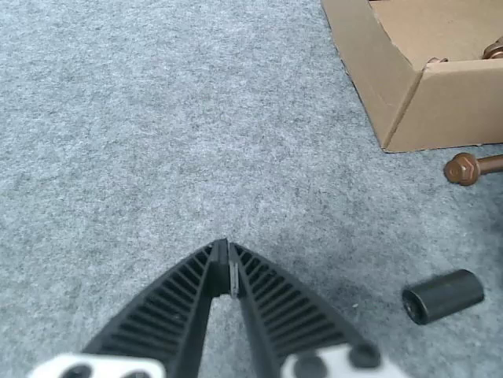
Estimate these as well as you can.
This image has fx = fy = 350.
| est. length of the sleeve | 4 centimetres |
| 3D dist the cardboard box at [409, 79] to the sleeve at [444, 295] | 12 centimetres |
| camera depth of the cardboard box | 20 centimetres |
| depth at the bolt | 22 centimetres |
